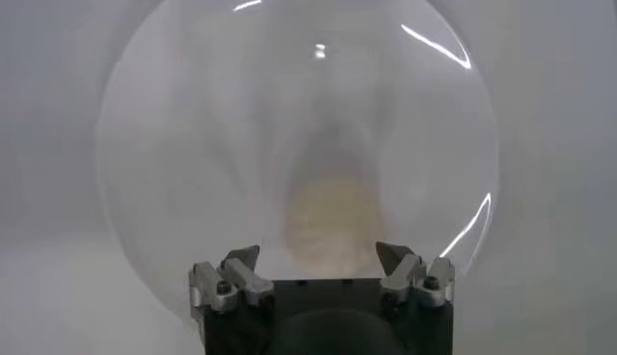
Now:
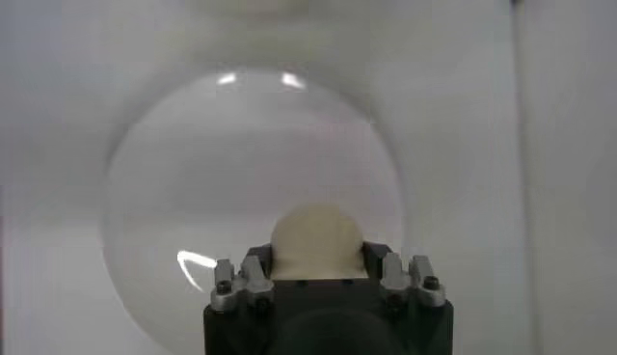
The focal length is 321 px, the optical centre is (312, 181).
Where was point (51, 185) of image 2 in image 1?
[19, 124]
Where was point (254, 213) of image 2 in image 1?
[304, 136]
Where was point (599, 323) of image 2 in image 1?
out of view
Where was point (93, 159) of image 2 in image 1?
[75, 83]
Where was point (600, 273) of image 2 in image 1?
out of view
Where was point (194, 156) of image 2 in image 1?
[214, 64]
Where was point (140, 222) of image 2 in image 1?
[150, 159]
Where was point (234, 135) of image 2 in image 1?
[265, 31]
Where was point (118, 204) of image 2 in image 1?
[116, 135]
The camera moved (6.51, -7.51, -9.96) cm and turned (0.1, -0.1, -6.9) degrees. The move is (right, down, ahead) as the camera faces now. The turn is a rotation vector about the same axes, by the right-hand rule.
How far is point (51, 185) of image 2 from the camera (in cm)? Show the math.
In image 1: (19, 124)
Lens distortion: small
With the camera's turn undone = (19, 124) rotated by (-0.1, 0.1, 6.9) degrees = (29, 90)
Shift in y = 90 − 185 = -95 px
Pixels from centre = 90 − 181 = -91 px
Depth = (focal length × move down − pixels from centre × move ahead) ÷ shift = (321 × (-7.51) − (-91) × (-9.96)) ÷ (-95) = (-2410.71 − 906.36) ÷ (-95) = -3317.07 ÷ (-95) = 34.9 cm
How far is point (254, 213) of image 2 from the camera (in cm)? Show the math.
In image 1: (304, 136)
Lens distortion: small
With the camera's turn undone = (304, 136) rotated by (-0.1, 0.1, 6.9) degrees = (310, 136)
Shift in y = 136 − 213 = -77 px
Pixels from centre = 136 − 181 = -45 px
Depth = (focal length × move down − pixels from centre × move ahead) ÷ shift = (321 × (-7.51) − (-45) × (-9.96)) ÷ (-77) = (-2410.71 − 448.2) ÷ (-77) = -2858.91 ÷ (-77) = 37.1 cm
